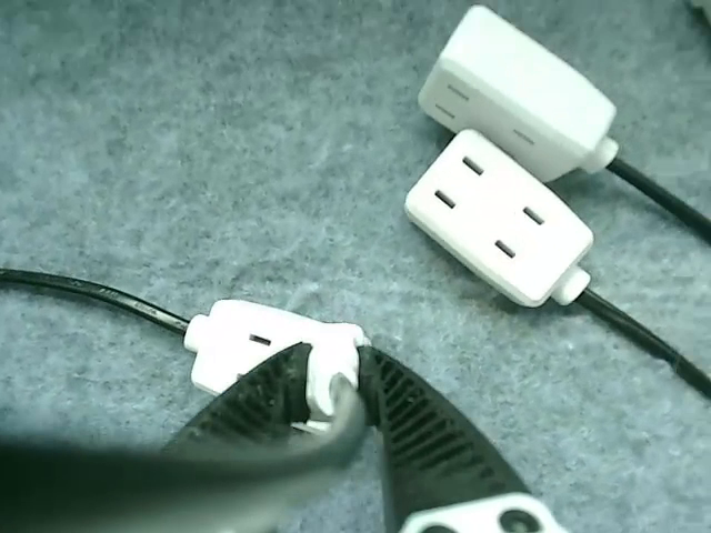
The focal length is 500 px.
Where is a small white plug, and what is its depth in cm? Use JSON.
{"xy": [492, 215], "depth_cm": 14.0}
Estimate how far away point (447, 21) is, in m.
0.168
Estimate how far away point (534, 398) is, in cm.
15.4
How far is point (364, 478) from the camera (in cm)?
16.0
